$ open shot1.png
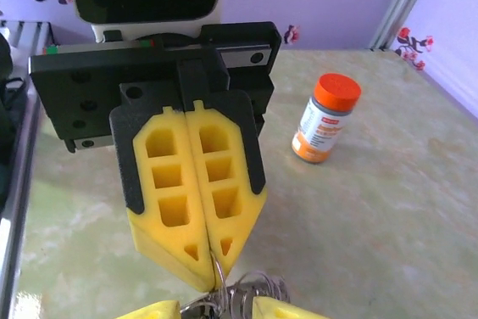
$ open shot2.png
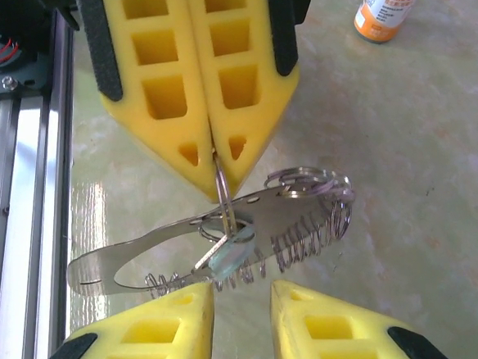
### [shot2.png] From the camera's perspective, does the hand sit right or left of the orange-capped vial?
left

